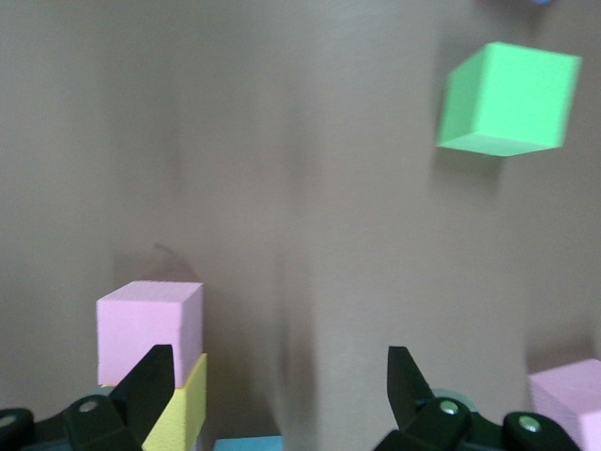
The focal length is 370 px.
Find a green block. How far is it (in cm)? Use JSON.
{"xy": [510, 94], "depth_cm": 24.1}
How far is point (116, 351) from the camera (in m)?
0.249
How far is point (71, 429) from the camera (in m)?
0.095
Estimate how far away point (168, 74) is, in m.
0.292
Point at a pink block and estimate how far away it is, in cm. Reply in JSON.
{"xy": [146, 314], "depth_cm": 24.9}
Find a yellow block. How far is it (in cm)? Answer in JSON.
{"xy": [176, 431], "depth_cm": 25.5}
